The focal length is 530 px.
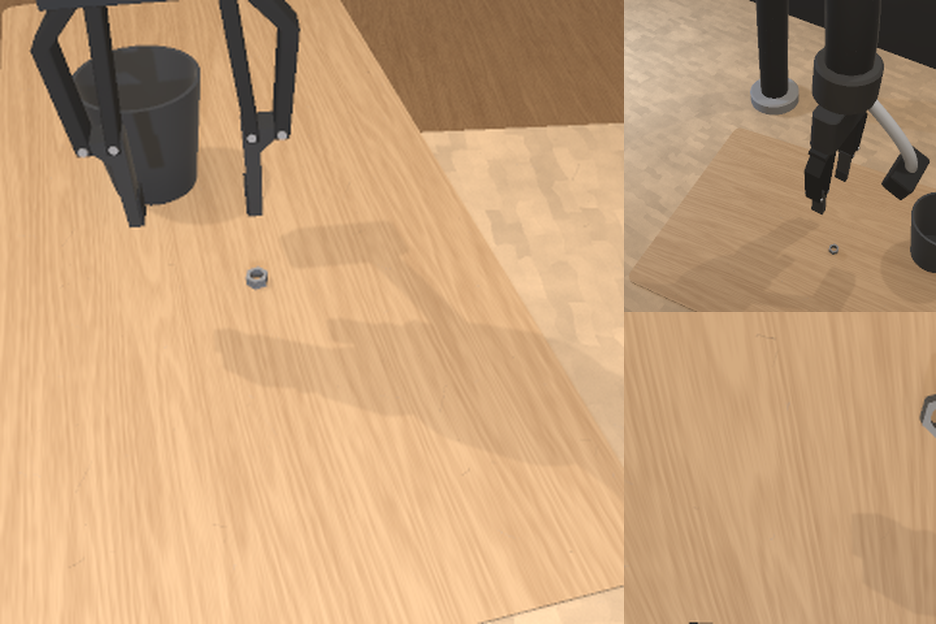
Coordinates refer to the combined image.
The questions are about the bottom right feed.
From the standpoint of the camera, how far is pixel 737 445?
179mm

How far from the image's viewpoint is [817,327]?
0.16 m

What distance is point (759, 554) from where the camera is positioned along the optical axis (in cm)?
19.7

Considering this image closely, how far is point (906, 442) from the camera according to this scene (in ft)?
0.56

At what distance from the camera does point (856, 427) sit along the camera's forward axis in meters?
0.17

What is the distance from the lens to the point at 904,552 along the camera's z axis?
0.19m
